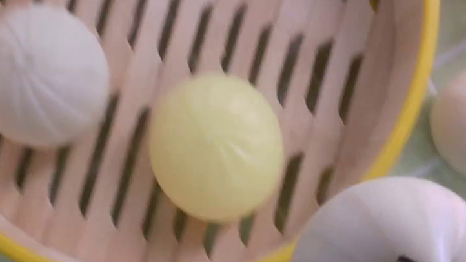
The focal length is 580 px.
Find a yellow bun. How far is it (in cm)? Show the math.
Location: (217, 146)
Edges: (182, 83), (250, 212)
Apparent size = √((250 - 182)² + (212 - 83)²) = 146 px
True size ≈ 5.7 cm
Depth = focal length · true size / apparent size = 580 · 5.7 / 146 = 22.6 cm
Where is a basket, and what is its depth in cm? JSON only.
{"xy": [283, 8], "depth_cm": 25.9}
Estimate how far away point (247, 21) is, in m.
0.260
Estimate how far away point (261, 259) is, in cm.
21.6
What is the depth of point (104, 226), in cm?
25.4
